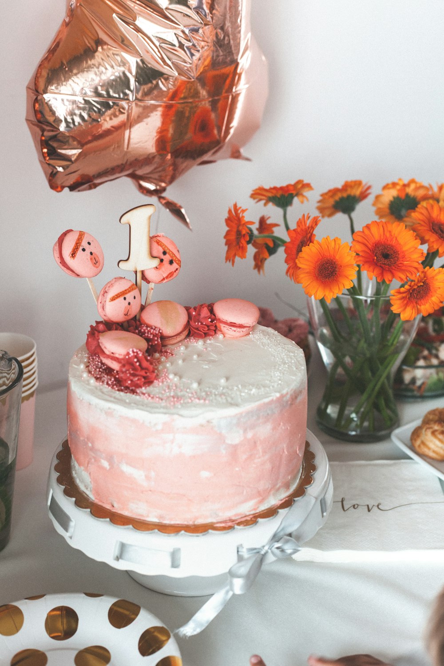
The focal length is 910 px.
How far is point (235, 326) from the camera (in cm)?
91.4
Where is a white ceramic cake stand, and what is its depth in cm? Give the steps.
Pixel: (181, 548)
Opposite edges: (73, 546), (325, 520)
Apparent size = √((325 - 73)² + (546 - 520)²) = 253 px
Real size ≈ 22.9 cm
Distance from the camera = focal length · real size / apparent size = 910 · 22.9 / 253 = 82.4 cm
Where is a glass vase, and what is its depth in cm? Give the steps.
Pixel: (358, 363)
Opposite edges: (358, 295), (358, 441)
Apparent size = 441 - 295 = 146 px
Real size ≈ 17.8 cm
Distance from the camera = focal length · real size / apparent size = 910 · 17.8 / 146 = 110.9 cm
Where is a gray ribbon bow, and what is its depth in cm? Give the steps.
Pixel: (254, 564)
Opposite edges: (181, 637), (315, 500)
Apparent size = √((315 - 181)² + (637 - 500)²) = 192 px
Real size ≈ 17.4 cm
Distance from the camera = focal length · real size / apparent size = 910 · 17.4 / 192 = 82.5 cm
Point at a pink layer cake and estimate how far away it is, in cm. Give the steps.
Pixel: (194, 431)
Opposite edges: (74, 463), (305, 402)
Apparent size = √((305 - 74)² + (463 - 402)²) = 239 px
Real size ≈ 21.6 cm
Distance from the camera = focal length · real size / apparent size = 910 · 21.6 / 239 = 82.2 cm
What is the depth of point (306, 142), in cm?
133.0
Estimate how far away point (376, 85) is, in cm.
136.0
